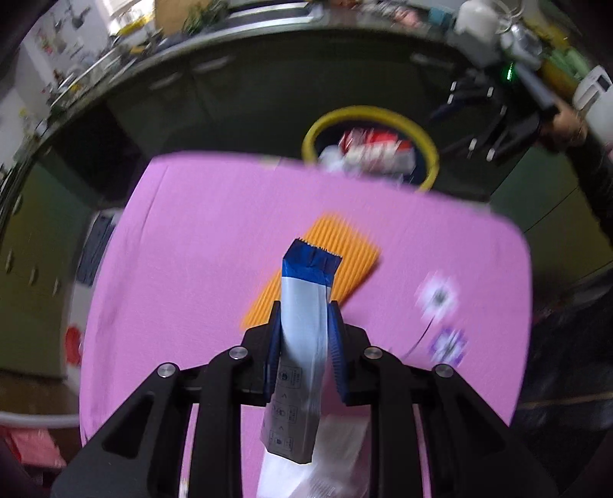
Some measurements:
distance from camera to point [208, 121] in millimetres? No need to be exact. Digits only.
702
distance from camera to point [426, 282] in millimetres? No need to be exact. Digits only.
225
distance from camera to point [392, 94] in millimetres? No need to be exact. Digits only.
579
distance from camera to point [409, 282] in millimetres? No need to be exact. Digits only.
227
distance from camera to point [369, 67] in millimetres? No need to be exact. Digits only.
501
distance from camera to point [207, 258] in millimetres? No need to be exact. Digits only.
253
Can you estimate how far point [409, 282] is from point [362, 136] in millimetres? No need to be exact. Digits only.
317
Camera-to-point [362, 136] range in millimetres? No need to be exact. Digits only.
413
